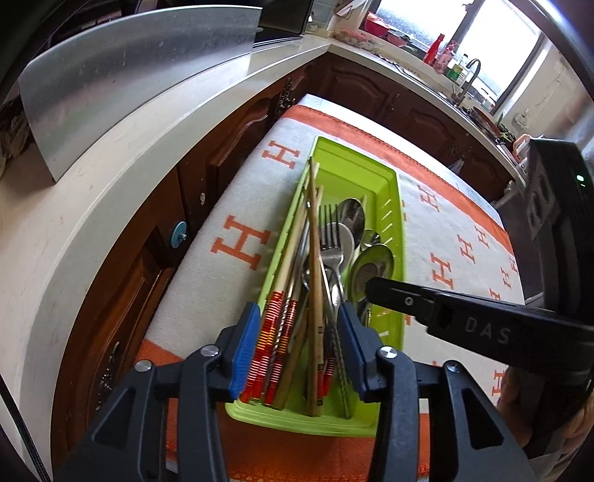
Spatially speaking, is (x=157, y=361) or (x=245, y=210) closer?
(x=157, y=361)

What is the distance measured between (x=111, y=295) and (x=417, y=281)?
330 mm

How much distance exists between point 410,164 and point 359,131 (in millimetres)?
123

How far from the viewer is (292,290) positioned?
19.4 cm

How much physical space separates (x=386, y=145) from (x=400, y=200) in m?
0.231

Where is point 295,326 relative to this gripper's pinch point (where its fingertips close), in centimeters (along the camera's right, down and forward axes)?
(0.0, 2.8, 5.0)

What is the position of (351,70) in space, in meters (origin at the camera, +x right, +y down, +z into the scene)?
(0.214, -0.697, 0.657)

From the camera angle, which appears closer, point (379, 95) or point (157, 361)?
point (157, 361)

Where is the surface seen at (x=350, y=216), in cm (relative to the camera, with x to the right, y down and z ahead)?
(5.7, -3.5, 23.0)

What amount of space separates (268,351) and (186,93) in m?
0.236

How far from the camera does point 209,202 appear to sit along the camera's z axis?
1.117ft

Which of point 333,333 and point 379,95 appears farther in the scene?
point 379,95

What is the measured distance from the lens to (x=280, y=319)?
0.179 m

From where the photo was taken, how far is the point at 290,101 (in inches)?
20.29

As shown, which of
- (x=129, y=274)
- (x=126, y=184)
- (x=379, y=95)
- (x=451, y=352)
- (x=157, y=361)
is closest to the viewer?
(x=126, y=184)

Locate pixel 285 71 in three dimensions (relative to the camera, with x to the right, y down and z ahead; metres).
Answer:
(-0.018, -0.313, 0.307)

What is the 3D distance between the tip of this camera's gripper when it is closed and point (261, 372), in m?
0.064

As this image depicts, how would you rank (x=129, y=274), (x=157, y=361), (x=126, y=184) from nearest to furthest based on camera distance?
(x=126, y=184) → (x=157, y=361) → (x=129, y=274)

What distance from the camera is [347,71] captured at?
26.29 inches

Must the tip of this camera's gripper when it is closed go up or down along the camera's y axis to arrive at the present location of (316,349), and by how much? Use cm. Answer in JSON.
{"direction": "down", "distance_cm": 4.0}

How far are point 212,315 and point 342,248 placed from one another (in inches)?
4.96

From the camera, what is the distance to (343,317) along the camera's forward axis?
0.104m

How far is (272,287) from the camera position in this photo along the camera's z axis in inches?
7.27

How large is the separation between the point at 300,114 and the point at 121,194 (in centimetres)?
35.2

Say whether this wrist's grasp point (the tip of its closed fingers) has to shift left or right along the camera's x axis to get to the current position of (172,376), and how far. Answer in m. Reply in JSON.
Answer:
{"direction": "left", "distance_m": 0.047}

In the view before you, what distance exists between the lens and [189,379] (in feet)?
0.204

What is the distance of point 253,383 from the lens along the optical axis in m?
0.146
